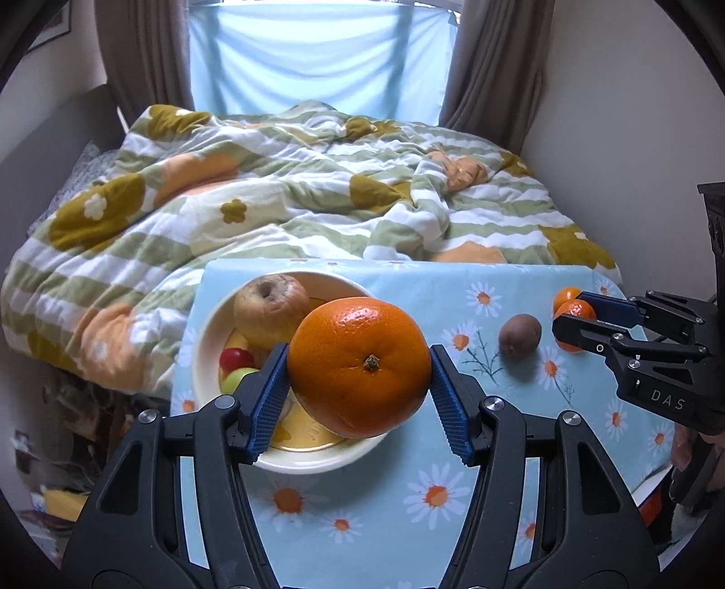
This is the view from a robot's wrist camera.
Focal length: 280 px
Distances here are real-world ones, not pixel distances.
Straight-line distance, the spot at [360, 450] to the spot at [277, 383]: 141mm.
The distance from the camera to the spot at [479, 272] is 367mm.
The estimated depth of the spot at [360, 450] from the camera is 189mm.
